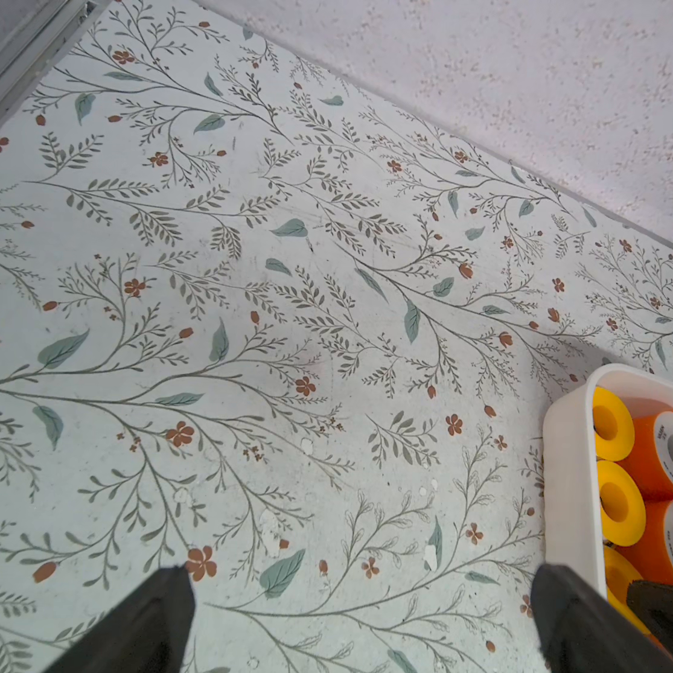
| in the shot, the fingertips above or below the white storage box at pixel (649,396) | Below. |
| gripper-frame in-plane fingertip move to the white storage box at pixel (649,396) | 25 centimeters to the right, then 10 centimeters down. |
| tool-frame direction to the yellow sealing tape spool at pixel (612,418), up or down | Down. |
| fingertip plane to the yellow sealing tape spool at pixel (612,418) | 22 centimeters. |
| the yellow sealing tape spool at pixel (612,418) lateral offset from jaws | 20 centimeters to the right. |
